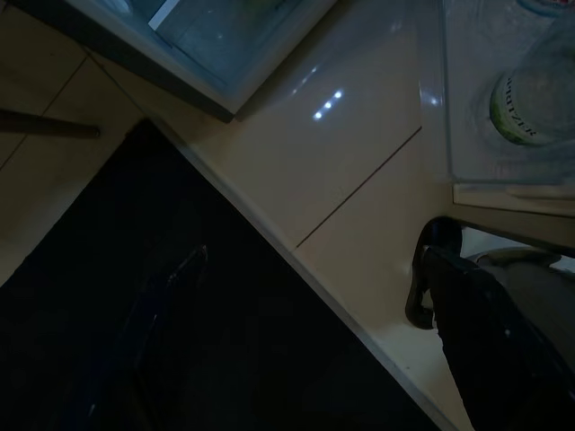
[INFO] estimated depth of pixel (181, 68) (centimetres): 44
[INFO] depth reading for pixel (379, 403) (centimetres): 64
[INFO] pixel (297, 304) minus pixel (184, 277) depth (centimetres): 57
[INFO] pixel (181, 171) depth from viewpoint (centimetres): 68
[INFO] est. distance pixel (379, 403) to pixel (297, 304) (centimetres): 23
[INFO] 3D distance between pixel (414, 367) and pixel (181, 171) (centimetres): 55
